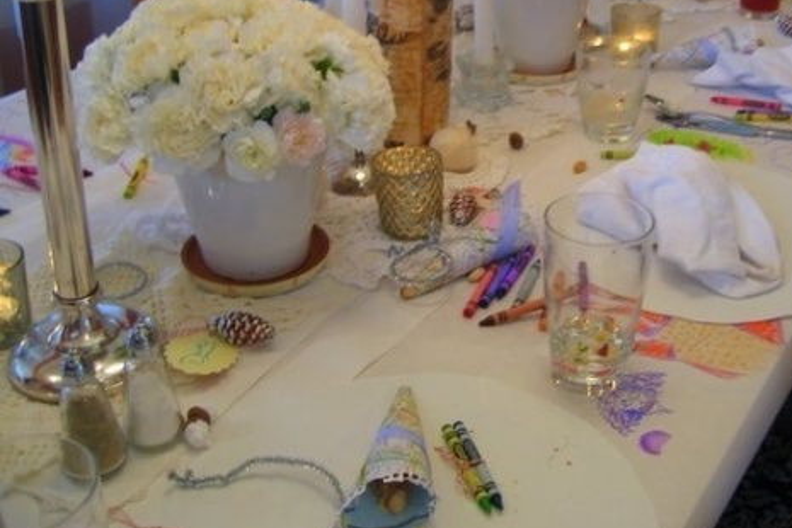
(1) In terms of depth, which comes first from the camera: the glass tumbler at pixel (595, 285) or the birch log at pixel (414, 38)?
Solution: glass tumbler
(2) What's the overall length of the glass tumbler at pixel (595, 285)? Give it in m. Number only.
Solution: 0.15
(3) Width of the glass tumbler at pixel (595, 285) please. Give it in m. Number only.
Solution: 0.08
